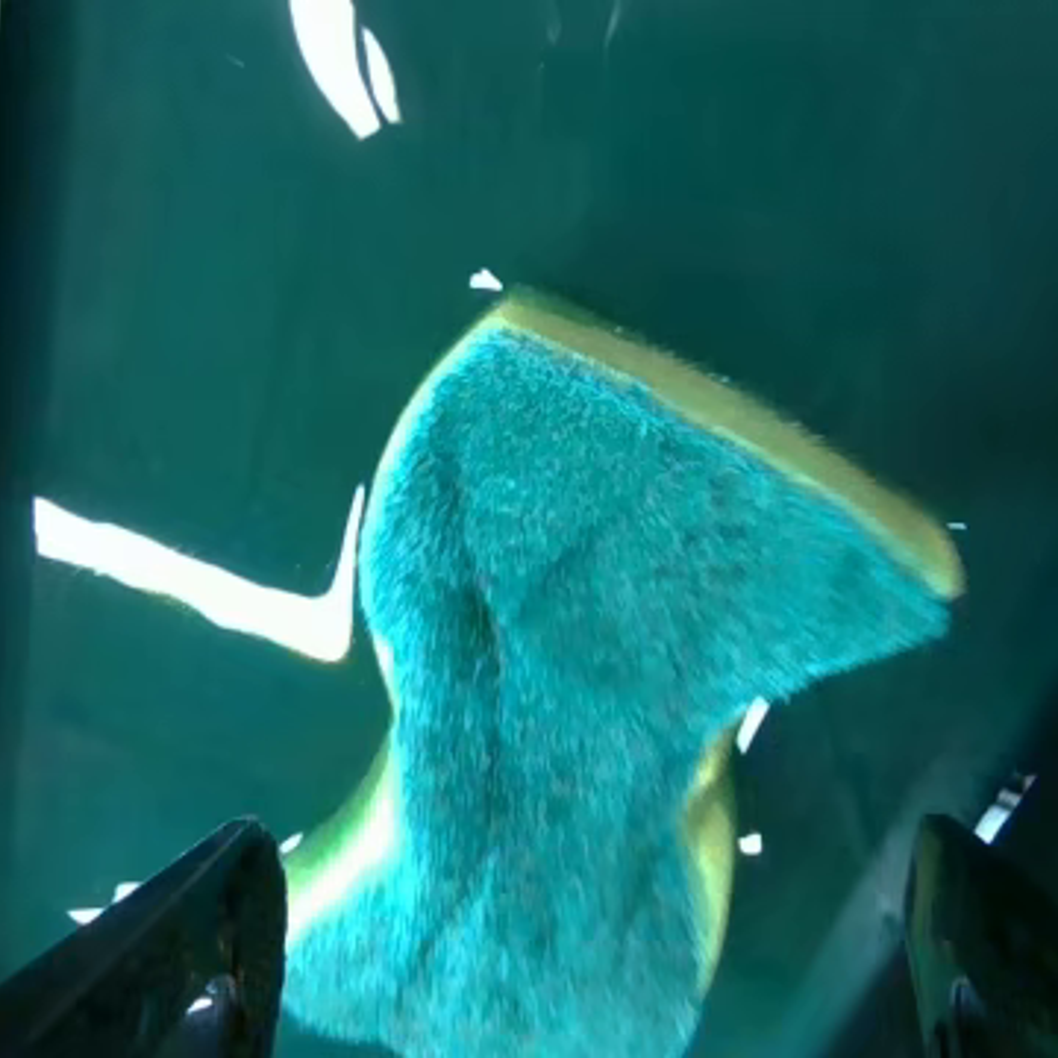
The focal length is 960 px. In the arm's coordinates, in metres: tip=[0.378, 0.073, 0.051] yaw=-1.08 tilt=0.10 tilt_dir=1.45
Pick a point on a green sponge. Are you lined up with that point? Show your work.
Green sponge: at (595, 648)
Going straight down, the gripper lands at: (607, 704)
Gap right in the image ≈ -0.001 m
Gap up in the image ≈ 0.009 m
Image right, in the arm's axes = (cos(yaw), sin(yaw)) = (cos(-1.08), sin(-1.08)) = (0.471, -0.882)
Image up, in the arm's axes = (-sin(yaw), cos(yaw)) = (0.882, 0.471)
Move = gap right · image right + gap up · image up = -0.001 · (0.471, -0.882) + 0.009 · (0.882, 0.471) = (0.007, 0.005) m
Goal = tip + move = (0.378, 0.073) + (0.007, 0.005) = (0.385, 0.078) m
Distance to move = √(0.007² + 0.005²) = 0.009 m
Lined up (within 0.02 m)? 0.009 < 0.02, so yes
